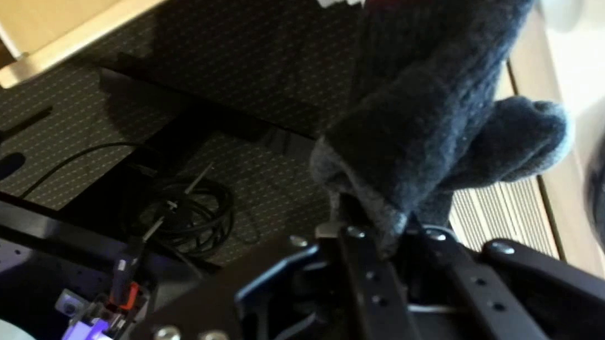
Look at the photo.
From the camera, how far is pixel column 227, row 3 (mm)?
Along the camera's viewing axis, pixel column 227, row 3 is 1054 mm out.
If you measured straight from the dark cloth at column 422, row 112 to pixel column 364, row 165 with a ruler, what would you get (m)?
A straight line from the dark cloth at column 422, row 112 to pixel column 364, row 165 would be 0.024 m long.
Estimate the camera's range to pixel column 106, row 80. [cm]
In this image, the depth of pixel column 106, row 80 is roughly 112.2 cm.
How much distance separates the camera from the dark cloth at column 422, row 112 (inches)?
Along the camera's viewing axis, the dark cloth at column 422, row 112 is 5.0 in out.
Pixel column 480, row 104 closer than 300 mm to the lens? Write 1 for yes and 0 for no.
1
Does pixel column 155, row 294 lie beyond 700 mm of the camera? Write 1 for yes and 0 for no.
0
